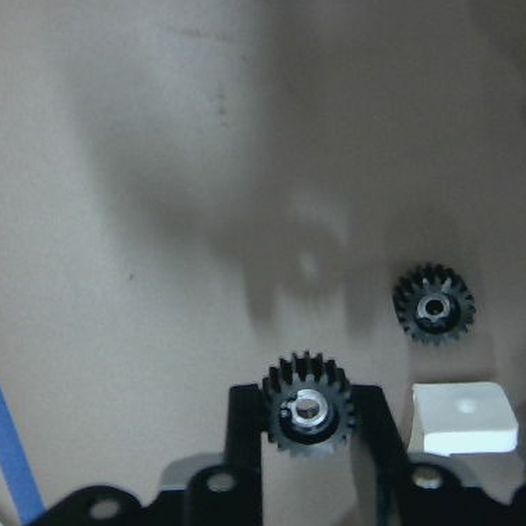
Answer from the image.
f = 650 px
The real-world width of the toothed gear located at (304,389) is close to 1.9 cm.
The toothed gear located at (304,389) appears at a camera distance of 15.2 cm.
